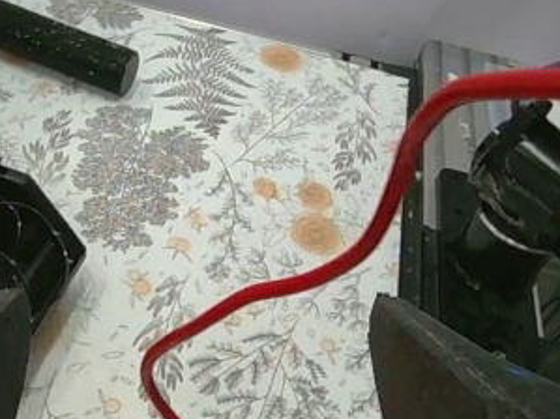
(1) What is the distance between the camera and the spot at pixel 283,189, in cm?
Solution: 58.1
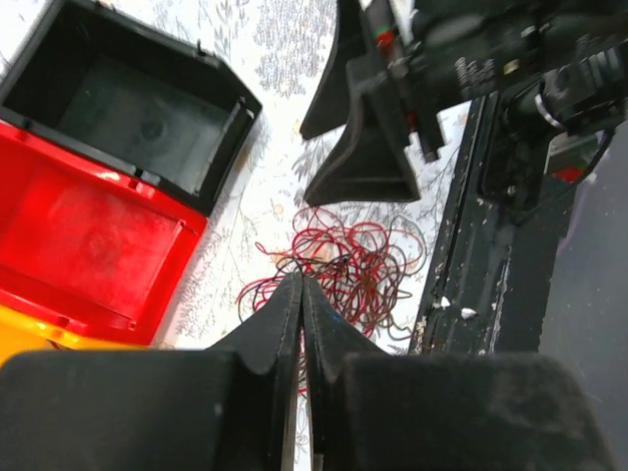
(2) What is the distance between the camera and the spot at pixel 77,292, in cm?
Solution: 34.9
